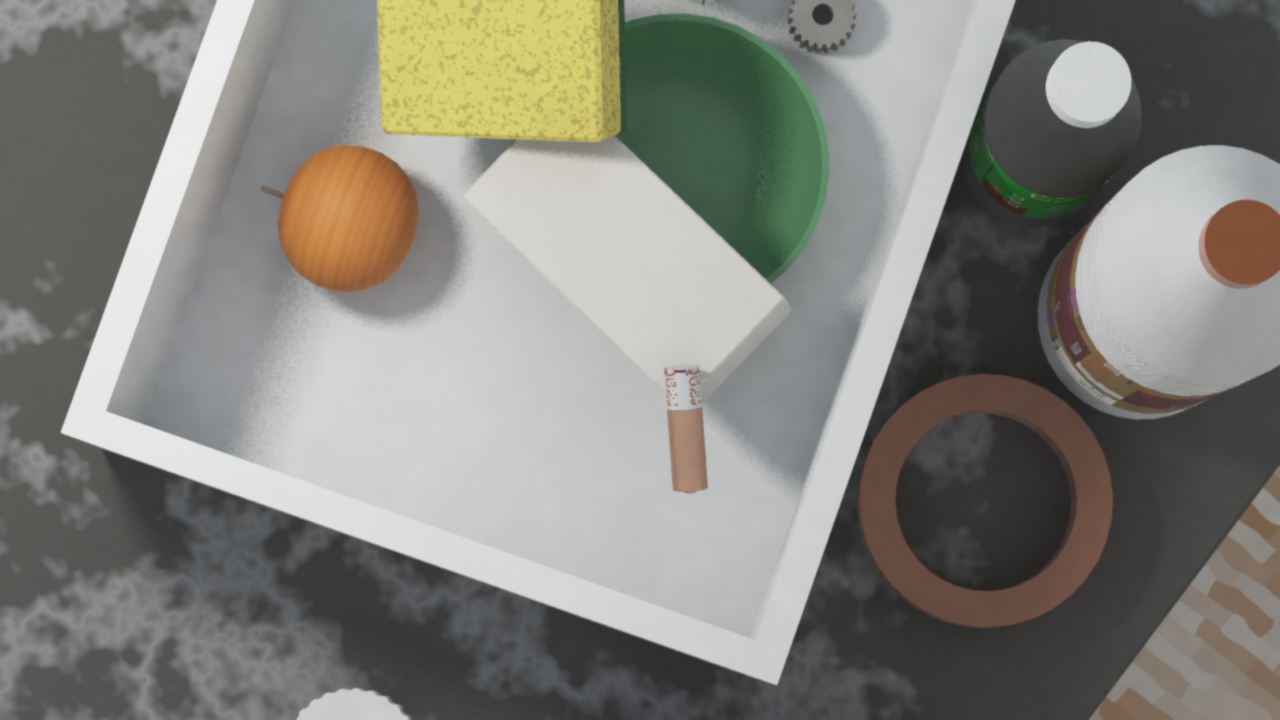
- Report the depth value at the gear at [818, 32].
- Maybe 173 centimetres.
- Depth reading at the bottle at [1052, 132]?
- Roughly 156 centimetres.
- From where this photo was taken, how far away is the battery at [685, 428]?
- Approximately 164 centimetres.
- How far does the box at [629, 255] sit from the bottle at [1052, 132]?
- 19 centimetres or so.
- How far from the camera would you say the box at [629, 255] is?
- Around 166 centimetres.
